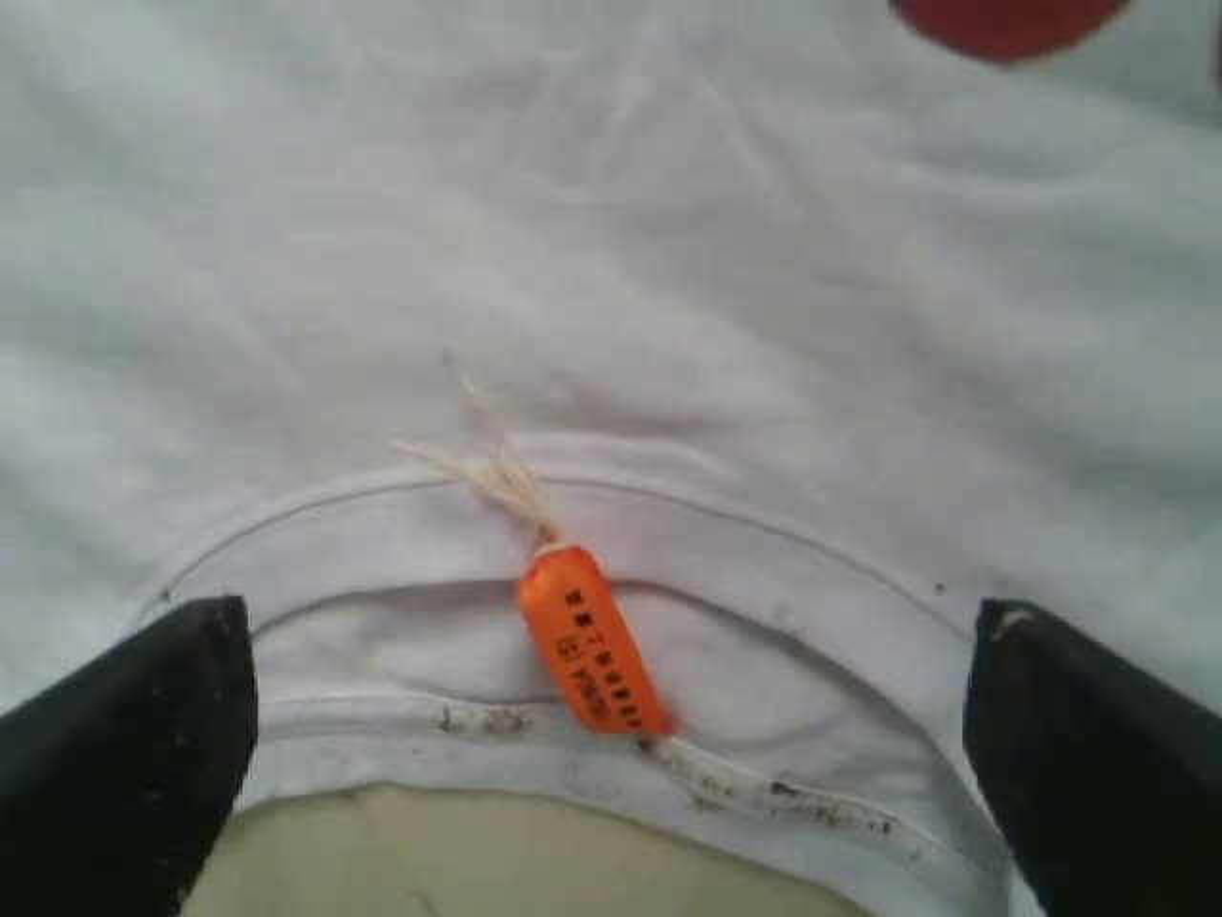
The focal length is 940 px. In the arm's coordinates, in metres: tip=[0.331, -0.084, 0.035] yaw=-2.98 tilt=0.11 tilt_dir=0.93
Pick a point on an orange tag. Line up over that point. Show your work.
Orange tag: pixel (596, 640)
Where the gripper would land: (638, 488)
Offset right in the picture ≈ -0.007 m
Offset up in the picture ≈ -0.021 m
Picture right, in the arm's axes = (cos(yaw), sin(yaw)) = (cos(-2.98), sin(-2.98)) = (-0.987, -0.161)
Picture up, in the arm's axes = (-sin(yaw), cos(yaw)) = (0.161, -0.987)
Move = offset right × picture right + offset up × picture up = -0.007 × (-0.987, -0.161) + (-0.021) × (0.161, -0.987) = (0.004, 0.022) m
Goal = tip + move = (0.331, -0.084) + (0.004, 0.022) = (0.335, -0.062) m
Distance to move = √(0.004² + 0.022²) = 0.022 m
Lined up before moving (within 0.02 m)? 0.022 ≥ 0.02, so no
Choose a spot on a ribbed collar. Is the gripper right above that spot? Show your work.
Ribbed collar: pixel (382, 539)
Where the gripper would land: (638, 488)
Offset right in the picture ≈ -0.047 m
Offset up in the picture ≈ -0.013 m
Picture right, in the arm's axes = (cos(yaw), sin(yaw)) = (cos(-2.98), sin(-2.98)) = (-0.987, -0.161)
Picture up, in the arm's axes = (-sin(yaw), cos(yaw)) = (0.161, -0.987)
Move = offset right × picture right + offset up × picture up = -0.047 × (-0.987, -0.161) + (-0.013) × (0.161, -0.987) = (0.044, 0.020) m
Goal = tip + move = (0.331, -0.084) + (0.044, 0.020) = (0.375, -0.064) m
Distance to move = √(0.044² + 0.020²) = 0.048 m
Lined up (within 0.02 m)? 0.048 ≥ 0.02, so no
